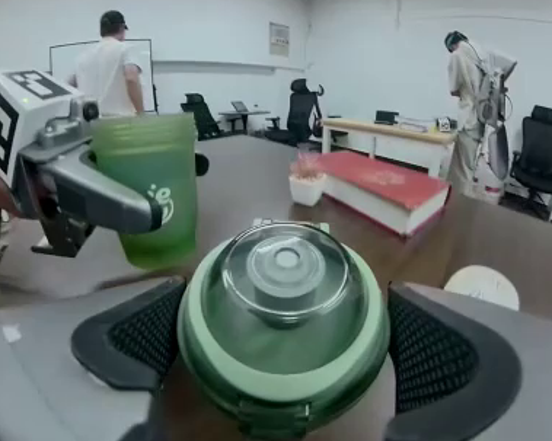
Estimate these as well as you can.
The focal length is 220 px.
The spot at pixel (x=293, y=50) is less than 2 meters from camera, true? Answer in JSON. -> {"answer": false}
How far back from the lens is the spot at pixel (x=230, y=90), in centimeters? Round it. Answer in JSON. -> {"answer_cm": 307}
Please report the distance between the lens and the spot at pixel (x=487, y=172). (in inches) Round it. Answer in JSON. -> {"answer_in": 66}
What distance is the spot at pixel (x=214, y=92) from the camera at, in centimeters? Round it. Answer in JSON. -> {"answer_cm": 293}
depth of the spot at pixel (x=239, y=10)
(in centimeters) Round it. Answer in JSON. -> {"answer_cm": 241}
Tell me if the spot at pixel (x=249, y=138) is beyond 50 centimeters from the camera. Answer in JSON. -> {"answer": true}
